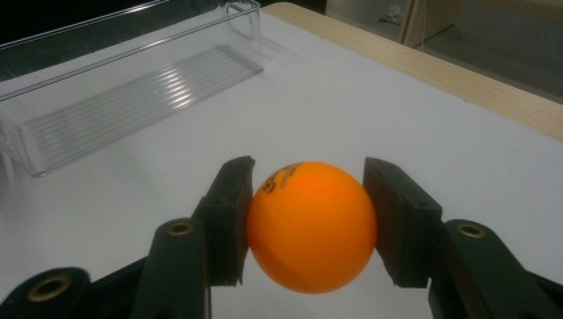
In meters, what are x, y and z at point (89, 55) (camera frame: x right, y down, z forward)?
(-0.200, -0.109, 0.299)

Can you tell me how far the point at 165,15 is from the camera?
324 millimetres

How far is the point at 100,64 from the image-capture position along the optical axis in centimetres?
22.7

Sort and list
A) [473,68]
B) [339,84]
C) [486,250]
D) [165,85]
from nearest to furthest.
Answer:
[486,250]
[165,85]
[339,84]
[473,68]

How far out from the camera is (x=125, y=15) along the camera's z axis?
0.985ft

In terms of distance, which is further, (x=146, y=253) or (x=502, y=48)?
(x=502, y=48)

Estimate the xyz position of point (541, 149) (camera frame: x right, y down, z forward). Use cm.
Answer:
(22.0, -0.8, 24.3)

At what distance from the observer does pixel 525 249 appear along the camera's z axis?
0.187 meters

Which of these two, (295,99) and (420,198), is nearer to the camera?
(420,198)

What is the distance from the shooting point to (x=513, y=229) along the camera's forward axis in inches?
7.72

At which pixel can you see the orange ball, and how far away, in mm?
[312, 225], 70 mm

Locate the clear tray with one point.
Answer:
(125, 100)

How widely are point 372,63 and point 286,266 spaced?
32.8 cm

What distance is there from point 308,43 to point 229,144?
0.679 feet

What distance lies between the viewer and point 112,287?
6.0 centimetres

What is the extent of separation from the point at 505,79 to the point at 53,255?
6.093ft

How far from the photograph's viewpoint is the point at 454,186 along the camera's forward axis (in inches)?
8.71

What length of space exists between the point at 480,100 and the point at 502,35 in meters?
1.925

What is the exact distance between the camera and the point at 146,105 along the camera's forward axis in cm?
29.8
